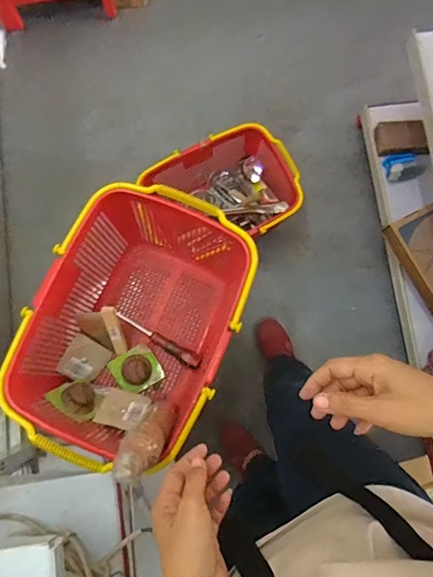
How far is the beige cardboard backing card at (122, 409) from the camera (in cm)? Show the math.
Endpoints: (97, 390), (151, 404)
Actual size: about 9.8 cm
Size in the image = sqrt((151 - 97)^2 + (404 - 390)^2) = 56 px
Focal length: about 430 px
Distance from the camera = focal length * actual size / size in the image = 430 * 9.8 / 56 = 75.2 cm
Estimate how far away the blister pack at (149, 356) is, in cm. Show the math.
Endpoints: (116, 383), (157, 358)
Actual size: about 9.0 cm
Size in the image = sqrt((157 - 116)^2 + (383 - 358)^2) = 48 px
Distance from the camera = focal length * actual size / size in the image = 430 * 9.0 / 48 = 80.6 cm
